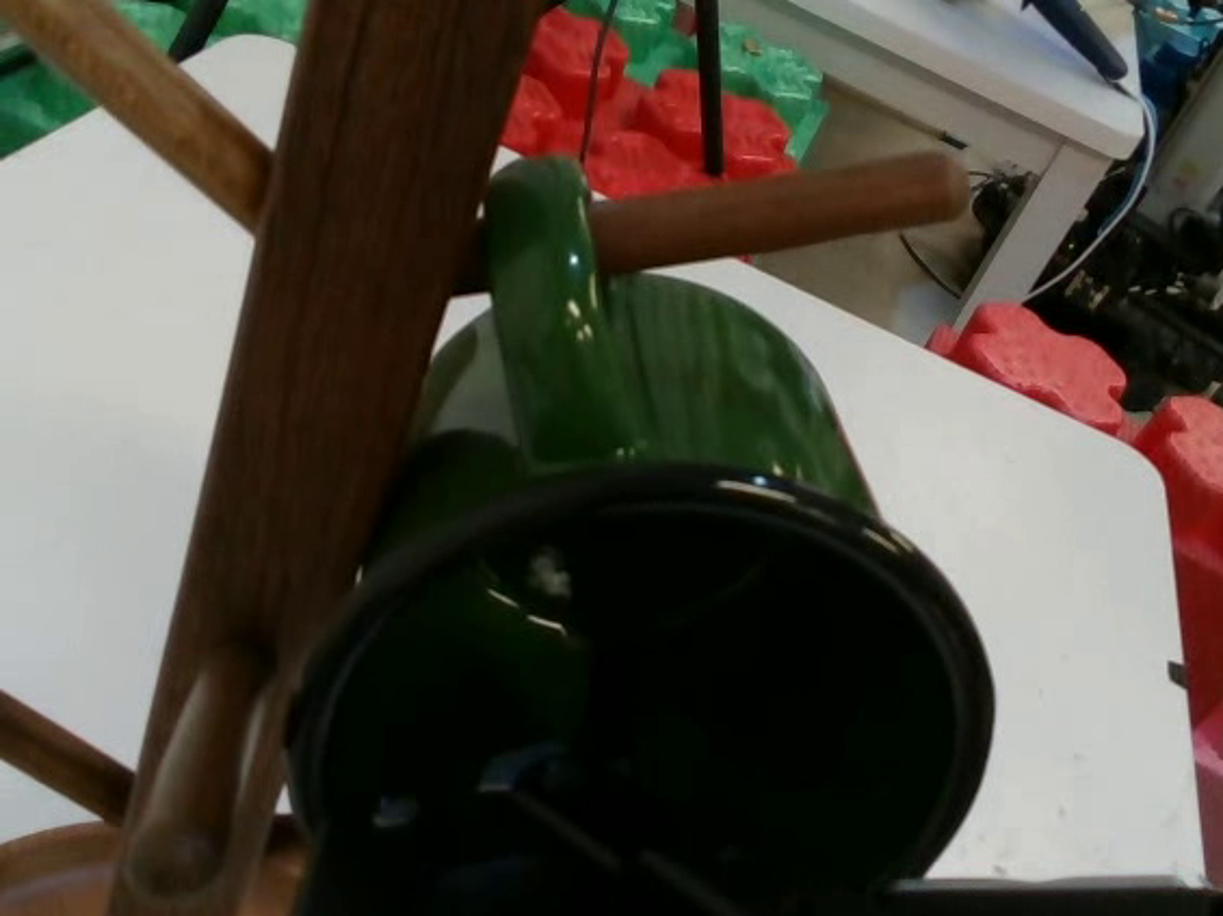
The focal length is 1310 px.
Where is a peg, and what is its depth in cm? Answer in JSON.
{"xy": [804, 211], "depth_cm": 15.8}
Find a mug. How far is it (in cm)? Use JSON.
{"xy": [650, 642], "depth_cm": 24.3}
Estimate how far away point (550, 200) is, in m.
0.161
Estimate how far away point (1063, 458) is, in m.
0.752
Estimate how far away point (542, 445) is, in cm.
15.1
